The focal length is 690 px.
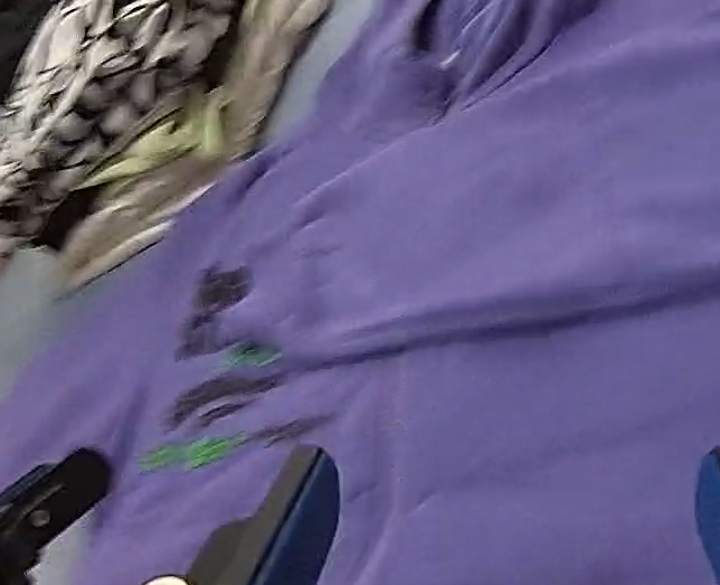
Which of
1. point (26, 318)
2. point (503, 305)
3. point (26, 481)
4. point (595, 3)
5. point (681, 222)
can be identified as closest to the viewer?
point (26, 481)

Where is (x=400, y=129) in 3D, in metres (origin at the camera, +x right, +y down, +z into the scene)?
(0.024, -0.103, 0.427)

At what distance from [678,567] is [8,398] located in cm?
63.4

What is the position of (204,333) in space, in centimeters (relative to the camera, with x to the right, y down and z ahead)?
(-10.2, 2.6, 43.6)

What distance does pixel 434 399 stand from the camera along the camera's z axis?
28.5 cm

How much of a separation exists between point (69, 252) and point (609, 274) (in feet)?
1.809

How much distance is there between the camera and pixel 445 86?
429 millimetres

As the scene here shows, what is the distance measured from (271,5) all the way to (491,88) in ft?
0.951

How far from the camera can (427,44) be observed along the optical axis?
458 mm

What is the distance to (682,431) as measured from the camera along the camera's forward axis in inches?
8.12

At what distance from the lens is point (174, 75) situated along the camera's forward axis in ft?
1.656

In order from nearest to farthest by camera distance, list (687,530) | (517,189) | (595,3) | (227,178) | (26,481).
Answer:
(687,530) < (26,481) < (517,189) < (595,3) < (227,178)

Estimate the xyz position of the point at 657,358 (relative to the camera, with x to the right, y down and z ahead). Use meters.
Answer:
(0.106, 0.024, 0.229)

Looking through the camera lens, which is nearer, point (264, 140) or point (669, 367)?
point (669, 367)

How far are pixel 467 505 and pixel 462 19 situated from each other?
341 millimetres

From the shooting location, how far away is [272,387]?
36.0 cm

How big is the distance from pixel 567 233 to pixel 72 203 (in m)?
0.466

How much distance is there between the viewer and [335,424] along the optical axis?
0.312 m

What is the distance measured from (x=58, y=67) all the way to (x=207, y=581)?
0.586 m

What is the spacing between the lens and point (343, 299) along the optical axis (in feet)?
1.198

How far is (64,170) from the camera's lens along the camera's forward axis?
548mm

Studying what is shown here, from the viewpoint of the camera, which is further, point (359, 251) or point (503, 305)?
point (359, 251)

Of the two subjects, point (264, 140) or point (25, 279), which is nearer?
point (264, 140)
